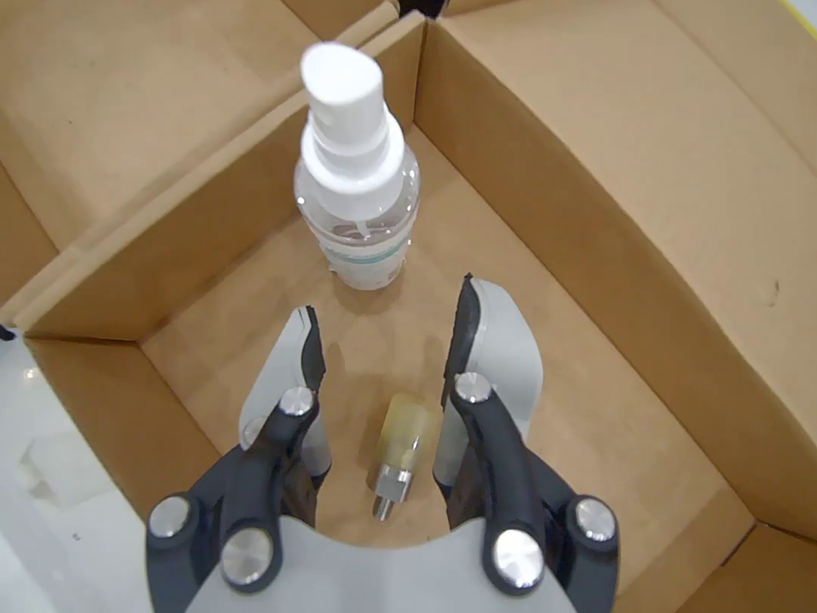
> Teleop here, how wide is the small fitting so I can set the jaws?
0.021 m.
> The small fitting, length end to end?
0.063 m.
